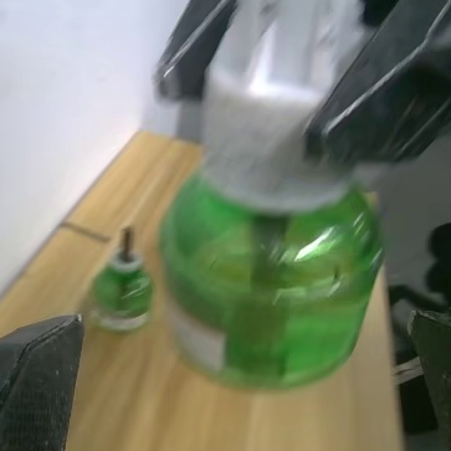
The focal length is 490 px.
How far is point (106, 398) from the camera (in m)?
0.302
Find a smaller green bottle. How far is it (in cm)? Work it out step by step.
Position in the image: (118, 295)
Edge pixels: (97, 273), (153, 284)
Apparent span = sqrt((153 - 97)^2 + (284 - 273)^2) = 57 px
True span ≈ 4.0 cm
Distance from the camera = focal length * true span / apparent span = 490 * 4.0 / 57 = 34.4 cm
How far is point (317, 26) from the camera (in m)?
0.078
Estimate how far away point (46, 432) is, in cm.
7.8
